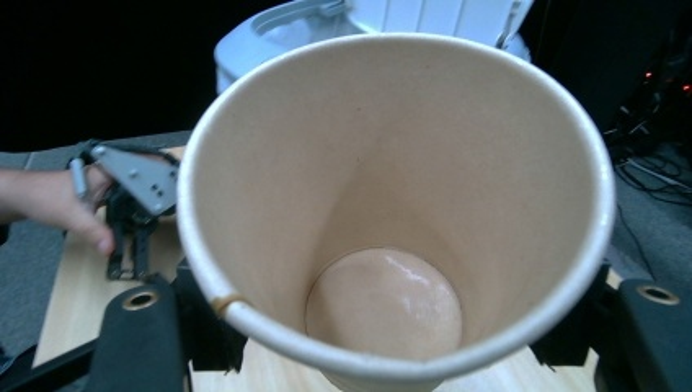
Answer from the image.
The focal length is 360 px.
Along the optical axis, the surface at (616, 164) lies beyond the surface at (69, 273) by 1.24 m.
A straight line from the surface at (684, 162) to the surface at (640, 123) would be 0.36 m long.
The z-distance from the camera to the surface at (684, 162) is 1.66 m.
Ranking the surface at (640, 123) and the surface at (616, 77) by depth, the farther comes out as the surface at (640, 123).
